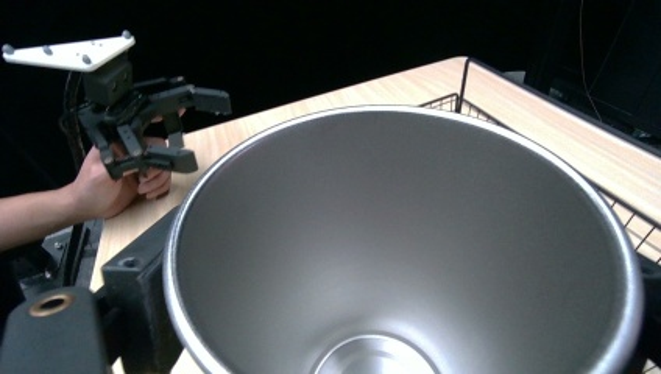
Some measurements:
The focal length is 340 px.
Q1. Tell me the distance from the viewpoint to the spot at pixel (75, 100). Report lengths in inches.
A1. 12.2 in

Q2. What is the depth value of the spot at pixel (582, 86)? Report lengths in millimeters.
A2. 1392 mm

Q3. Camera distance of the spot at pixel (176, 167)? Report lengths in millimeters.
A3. 297 mm

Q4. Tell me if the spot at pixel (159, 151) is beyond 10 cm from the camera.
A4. yep

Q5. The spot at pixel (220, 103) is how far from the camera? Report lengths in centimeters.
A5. 36.5 cm

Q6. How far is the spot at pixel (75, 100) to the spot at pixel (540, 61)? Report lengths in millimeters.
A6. 1475 mm

